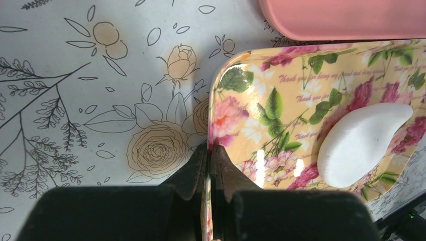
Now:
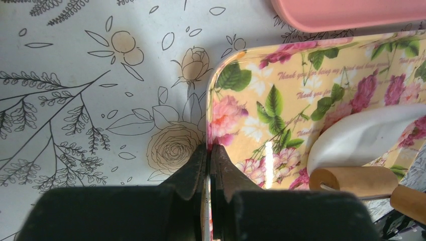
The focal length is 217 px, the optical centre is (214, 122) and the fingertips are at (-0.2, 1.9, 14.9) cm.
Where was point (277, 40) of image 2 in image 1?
[266, 44]
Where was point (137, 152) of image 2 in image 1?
[116, 151]
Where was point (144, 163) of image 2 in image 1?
[124, 164]
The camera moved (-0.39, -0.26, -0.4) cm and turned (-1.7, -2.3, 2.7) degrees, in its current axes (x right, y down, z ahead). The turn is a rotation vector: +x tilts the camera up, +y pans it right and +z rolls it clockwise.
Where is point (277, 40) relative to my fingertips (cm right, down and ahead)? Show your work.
Same point in image 1: (266, 44)
Lens distortion: small
With the camera's turn undone = (266, 44) rotated by (1.7, 2.3, -2.7) degrees = (272, 33)
Parallax in y = 33 - 40 = -7 px, too small to triangulate
Depth by eye: about 13.6 cm
Right of the camera = (x - centre x) * depth / focal length = (277 - 214) * 13.6 / 217 = 3.9 cm
Down from the camera = (y - centre y) * depth / focal length = (40 - 122) * 13.6 / 217 = -5.1 cm
Offset = (right, down, depth) - fingertips = (3.9, -5.1, 13.6) - (-0.2, 1.9, 14.9) = (4.1, -7.0, -1.3) cm
Between the fingers? no
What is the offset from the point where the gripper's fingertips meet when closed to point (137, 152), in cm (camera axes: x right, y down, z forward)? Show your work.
Same point in image 1: (116, 151)
Lens distortion: small
With the camera's turn undone = (116, 151) rotated by (1.7, 2.3, -2.7) degrees = (128, 148)
Parallax in x = 128 - 137 = -9 px, too small to triangulate
Depth by eye: about 13.2 cm
Right of the camera = (x - centre x) * depth / focal length = (137 - 214) * 13.2 / 217 = -4.7 cm
Down from the camera = (y - centre y) * depth / focal length = (152 - 122) * 13.2 / 217 = 1.8 cm
Offset = (right, down, depth) - fingertips = (-4.7, 1.8, 13.2) - (-0.2, 1.9, 14.9) = (-4.5, -0.1, -1.7) cm
Between the fingers? maybe
